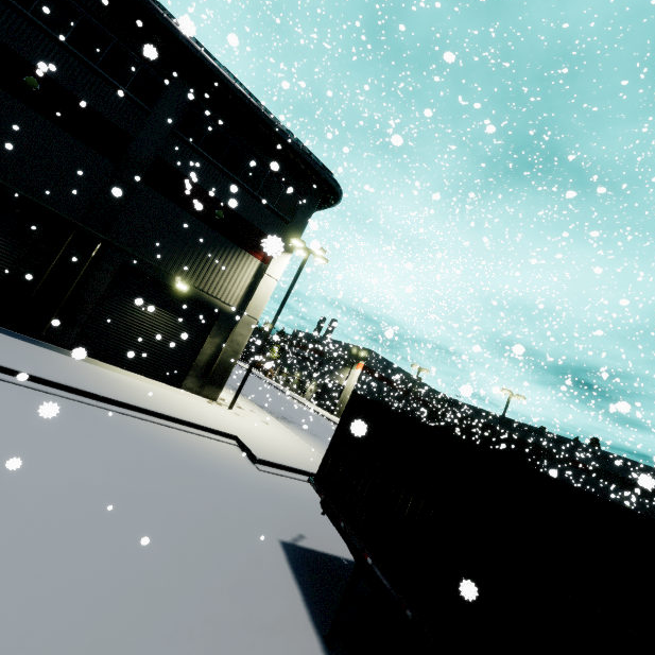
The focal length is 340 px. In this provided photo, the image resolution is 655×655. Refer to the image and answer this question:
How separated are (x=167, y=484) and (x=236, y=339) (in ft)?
36.8

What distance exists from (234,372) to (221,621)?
4318 cm

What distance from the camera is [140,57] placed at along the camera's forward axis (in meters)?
14.7

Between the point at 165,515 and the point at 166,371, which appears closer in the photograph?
the point at 165,515

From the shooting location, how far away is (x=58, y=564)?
441cm

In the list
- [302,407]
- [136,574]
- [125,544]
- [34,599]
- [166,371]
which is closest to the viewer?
[34,599]

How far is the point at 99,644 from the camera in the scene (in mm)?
3658

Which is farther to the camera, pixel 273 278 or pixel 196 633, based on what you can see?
pixel 273 278

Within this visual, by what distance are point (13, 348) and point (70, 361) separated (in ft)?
6.16

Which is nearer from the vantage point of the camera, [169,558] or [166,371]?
[169,558]

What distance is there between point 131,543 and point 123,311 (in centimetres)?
1291

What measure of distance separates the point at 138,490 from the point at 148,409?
16.9ft

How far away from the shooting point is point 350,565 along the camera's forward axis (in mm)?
7980

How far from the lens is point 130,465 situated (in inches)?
306

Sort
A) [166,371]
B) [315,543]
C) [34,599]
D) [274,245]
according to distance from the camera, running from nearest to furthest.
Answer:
[274,245]
[34,599]
[315,543]
[166,371]

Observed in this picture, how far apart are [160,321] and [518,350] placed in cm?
1644

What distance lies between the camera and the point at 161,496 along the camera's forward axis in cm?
713

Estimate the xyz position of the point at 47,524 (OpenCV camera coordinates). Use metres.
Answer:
(-4.02, 2.83, 4.94)

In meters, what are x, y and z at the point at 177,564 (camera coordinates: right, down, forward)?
(-2.35, 3.71, 5.39)

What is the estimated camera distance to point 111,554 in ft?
16.2

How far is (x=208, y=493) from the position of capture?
27.0 feet

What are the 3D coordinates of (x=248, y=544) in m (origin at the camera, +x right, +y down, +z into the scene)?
(-1.58, 4.34, 6.87)

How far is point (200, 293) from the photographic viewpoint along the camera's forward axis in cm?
1730
